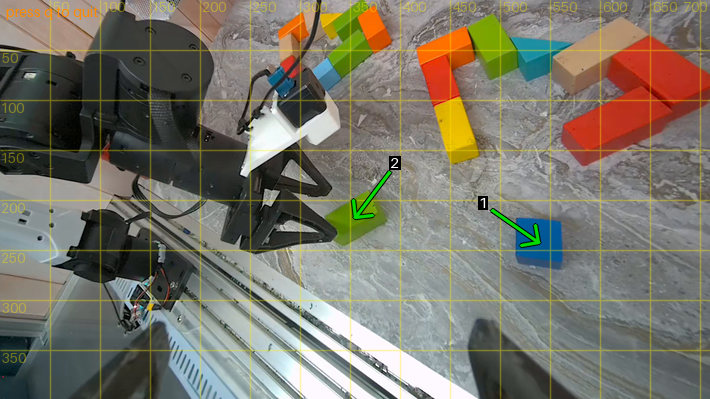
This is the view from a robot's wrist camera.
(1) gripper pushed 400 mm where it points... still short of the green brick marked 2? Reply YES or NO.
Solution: NO
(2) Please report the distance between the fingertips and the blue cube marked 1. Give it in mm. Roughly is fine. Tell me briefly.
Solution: Around 229 mm to the blue cube marked 1.
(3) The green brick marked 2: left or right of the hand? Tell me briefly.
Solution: Confirmed: right.
